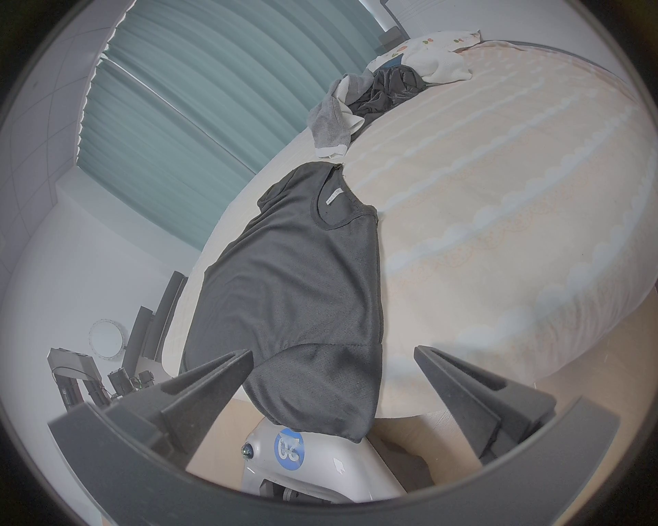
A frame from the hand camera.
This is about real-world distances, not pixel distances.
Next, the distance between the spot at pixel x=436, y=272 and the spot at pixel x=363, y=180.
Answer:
180 millimeters.
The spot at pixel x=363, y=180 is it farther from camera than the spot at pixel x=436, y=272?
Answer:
Yes.
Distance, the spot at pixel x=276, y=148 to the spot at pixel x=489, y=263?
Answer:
1814 millimeters.
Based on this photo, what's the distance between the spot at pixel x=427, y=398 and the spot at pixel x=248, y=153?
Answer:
1944 millimeters.
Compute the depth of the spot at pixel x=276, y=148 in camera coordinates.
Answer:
1443 millimeters.
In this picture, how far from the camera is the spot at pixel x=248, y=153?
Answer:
1439 millimeters.
